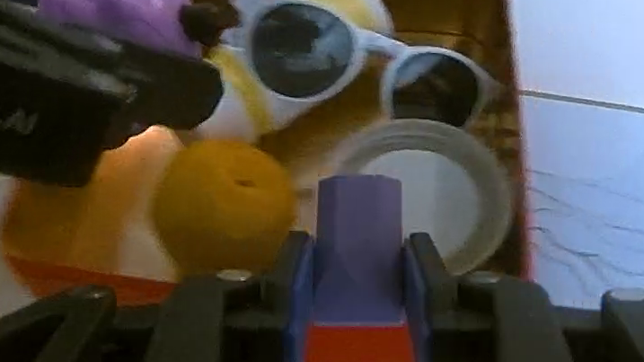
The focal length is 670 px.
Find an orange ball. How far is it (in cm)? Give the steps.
Pixel: (224, 198)
Opposite edges: (150, 214), (299, 197)
Size in the image = √((299 - 150)² + (214 - 197)²) = 150 px
Actual size ≈ 5.4 cm
Depth = focal length · actual size / size in the image = 670 · 5.4 / 150 = 24.1 cm
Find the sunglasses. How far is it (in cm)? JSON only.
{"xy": [340, 54], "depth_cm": 26.3}
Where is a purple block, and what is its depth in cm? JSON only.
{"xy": [358, 242], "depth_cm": 13.9}
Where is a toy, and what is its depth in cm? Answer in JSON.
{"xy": [116, 0], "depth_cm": 15.9}
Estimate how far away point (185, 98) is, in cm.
15.4
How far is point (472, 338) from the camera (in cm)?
9.4
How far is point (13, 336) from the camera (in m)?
0.07
